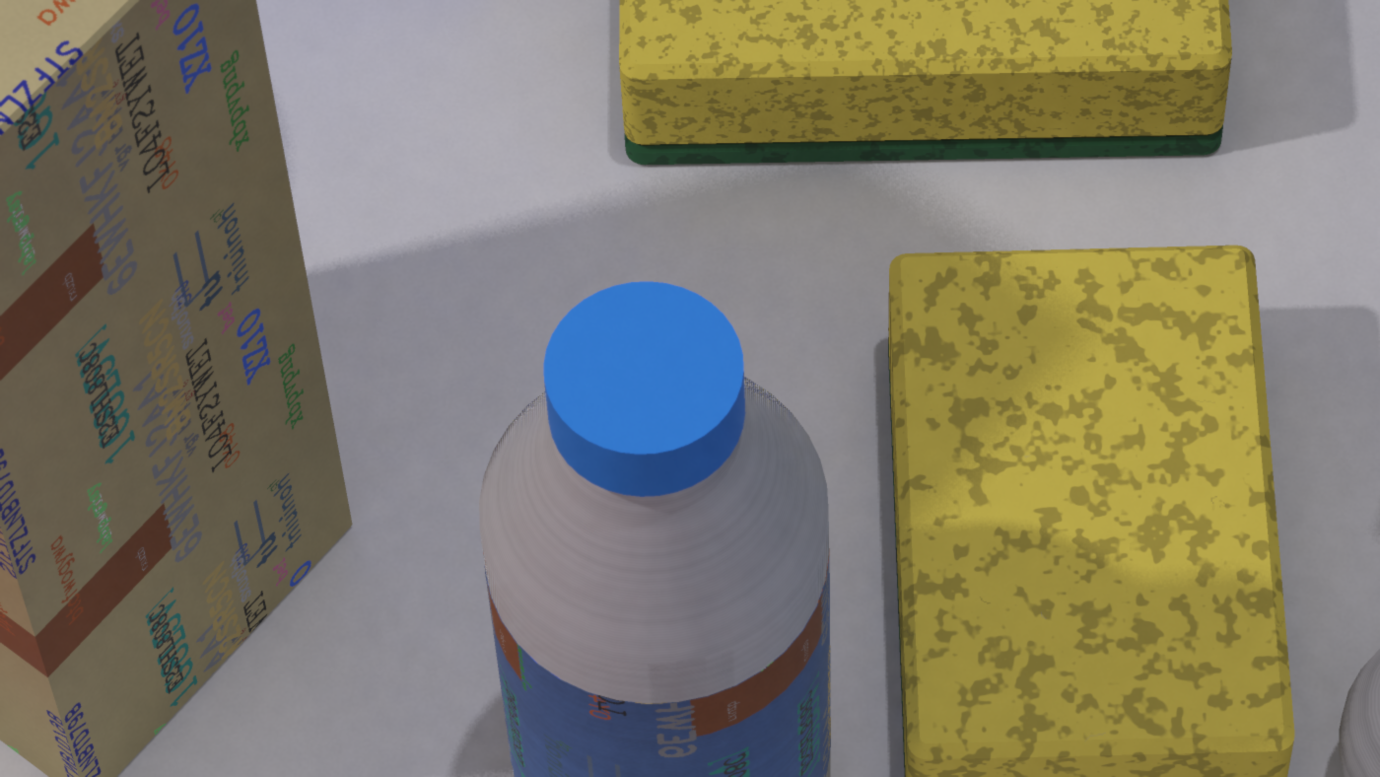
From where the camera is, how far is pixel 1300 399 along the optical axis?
0.883 meters

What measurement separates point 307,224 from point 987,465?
0.480 ft

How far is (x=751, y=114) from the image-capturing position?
0.897 m

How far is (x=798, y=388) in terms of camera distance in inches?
34.92

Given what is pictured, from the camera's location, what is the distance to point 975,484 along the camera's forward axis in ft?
2.757

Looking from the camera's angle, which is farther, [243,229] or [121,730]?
[121,730]

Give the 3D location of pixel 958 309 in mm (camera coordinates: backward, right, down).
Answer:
(-858, 47, -14)

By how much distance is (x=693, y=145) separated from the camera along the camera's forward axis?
2.976 ft

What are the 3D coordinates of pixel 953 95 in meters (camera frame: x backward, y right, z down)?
(-0.891, 0.048, -0.054)

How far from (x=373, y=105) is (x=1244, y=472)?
0.188m

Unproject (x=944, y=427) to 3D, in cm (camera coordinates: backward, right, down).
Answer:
(-84.6, 4.4, 0.7)

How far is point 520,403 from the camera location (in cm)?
88.7

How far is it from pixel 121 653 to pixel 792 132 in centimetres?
16.7

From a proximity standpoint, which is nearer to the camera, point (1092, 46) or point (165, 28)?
point (165, 28)

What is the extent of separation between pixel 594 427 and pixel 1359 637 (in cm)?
19.5

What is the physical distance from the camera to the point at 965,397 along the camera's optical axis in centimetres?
84.9

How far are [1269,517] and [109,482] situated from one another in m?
0.201

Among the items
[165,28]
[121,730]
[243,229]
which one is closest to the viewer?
[165,28]

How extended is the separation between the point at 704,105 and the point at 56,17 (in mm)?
215

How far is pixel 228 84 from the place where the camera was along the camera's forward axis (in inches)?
29.13

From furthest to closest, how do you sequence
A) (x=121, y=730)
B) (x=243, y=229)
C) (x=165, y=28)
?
(x=121, y=730) > (x=243, y=229) > (x=165, y=28)

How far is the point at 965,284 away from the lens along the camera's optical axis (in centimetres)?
86.1

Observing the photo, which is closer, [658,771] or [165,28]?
[165,28]
